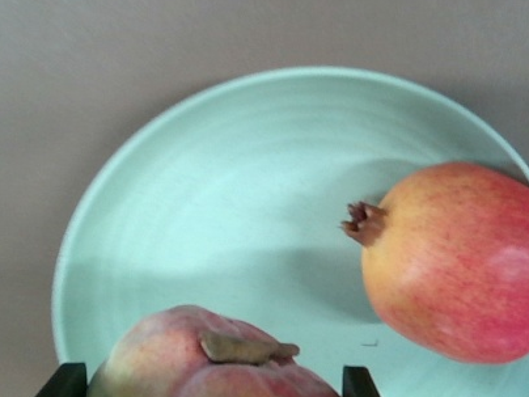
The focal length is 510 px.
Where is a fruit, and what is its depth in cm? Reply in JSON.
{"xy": [472, 274], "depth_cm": 16.6}
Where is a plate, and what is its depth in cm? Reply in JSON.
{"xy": [215, 211], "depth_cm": 22.5}
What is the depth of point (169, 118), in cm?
19.9
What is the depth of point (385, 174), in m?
0.223
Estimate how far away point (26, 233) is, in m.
0.235
